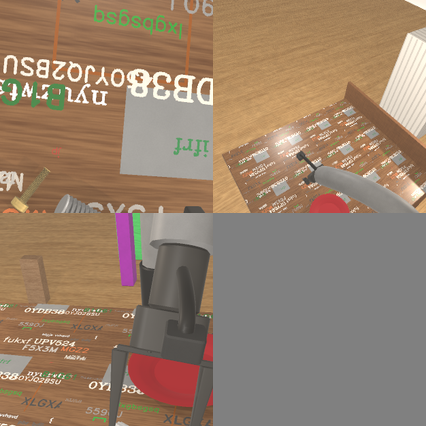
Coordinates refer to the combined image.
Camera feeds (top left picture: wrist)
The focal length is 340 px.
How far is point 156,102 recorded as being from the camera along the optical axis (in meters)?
0.216

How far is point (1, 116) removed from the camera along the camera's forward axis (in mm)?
186

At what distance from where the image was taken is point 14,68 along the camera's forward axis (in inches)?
7.50

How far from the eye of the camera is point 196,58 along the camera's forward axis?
0.742 feet

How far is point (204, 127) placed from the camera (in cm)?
22.5

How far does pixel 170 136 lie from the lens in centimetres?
21.7

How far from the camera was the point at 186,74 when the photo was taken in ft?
0.733
